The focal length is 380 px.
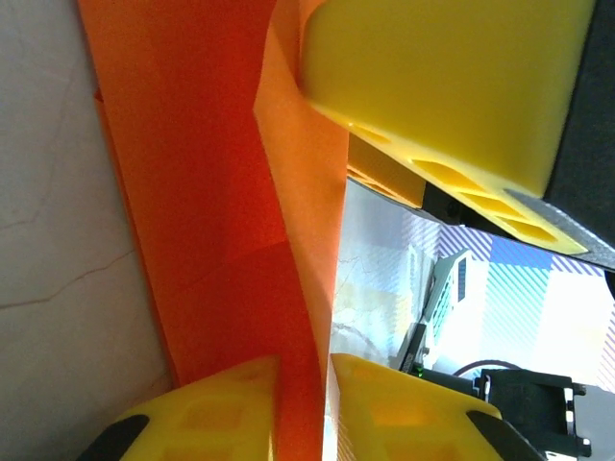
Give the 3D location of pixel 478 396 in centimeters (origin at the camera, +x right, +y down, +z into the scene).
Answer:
(16.3, 15.3, 34.7)

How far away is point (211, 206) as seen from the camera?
0.078 meters

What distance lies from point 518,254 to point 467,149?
627 mm

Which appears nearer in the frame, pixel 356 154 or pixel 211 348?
pixel 211 348

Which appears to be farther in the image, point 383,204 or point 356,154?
point 383,204

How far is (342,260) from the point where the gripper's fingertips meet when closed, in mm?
86

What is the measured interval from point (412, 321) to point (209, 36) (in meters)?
0.402

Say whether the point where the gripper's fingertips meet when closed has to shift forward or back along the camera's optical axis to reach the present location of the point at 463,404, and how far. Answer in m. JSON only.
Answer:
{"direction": "back", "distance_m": 0.027}

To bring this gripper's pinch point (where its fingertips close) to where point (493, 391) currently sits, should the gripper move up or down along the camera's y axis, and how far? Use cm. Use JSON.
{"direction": "down", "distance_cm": 10.9}

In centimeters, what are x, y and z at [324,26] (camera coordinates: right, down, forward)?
(0.3, -3.0, 5.4)

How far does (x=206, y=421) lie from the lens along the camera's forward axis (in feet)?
0.206

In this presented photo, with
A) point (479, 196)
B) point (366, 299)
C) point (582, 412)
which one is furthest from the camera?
point (582, 412)

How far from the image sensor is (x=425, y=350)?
0.461m

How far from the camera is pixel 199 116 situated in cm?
7.1

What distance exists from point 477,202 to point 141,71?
0.061m

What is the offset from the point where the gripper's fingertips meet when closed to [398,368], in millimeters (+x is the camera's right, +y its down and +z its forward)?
(94, 100, 278)

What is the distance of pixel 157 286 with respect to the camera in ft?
0.240

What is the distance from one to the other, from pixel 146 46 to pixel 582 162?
0.221 feet

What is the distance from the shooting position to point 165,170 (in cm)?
6.9

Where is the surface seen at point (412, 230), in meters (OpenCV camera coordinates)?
(0.101, -0.002, 0.344)

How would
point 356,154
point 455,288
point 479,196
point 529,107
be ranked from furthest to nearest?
point 455,288 → point 356,154 → point 479,196 → point 529,107

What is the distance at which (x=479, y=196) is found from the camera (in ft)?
0.214

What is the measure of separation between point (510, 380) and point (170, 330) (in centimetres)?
35.6

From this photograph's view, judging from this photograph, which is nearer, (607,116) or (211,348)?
(607,116)

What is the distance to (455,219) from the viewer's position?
130 mm

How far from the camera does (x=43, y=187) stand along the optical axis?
5.3 centimetres

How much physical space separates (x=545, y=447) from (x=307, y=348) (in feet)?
1.039
